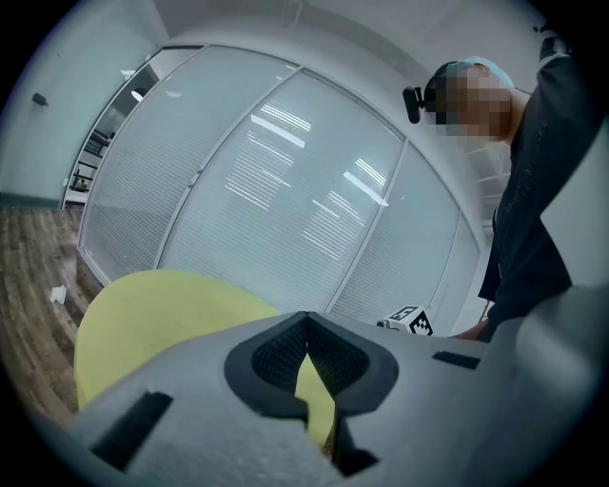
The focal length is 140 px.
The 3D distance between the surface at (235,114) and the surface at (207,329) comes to 1.163 m.
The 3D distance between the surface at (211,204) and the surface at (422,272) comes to 1.646 m.
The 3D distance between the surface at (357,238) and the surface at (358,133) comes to 0.777 m.
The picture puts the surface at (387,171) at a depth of 0.930 m.
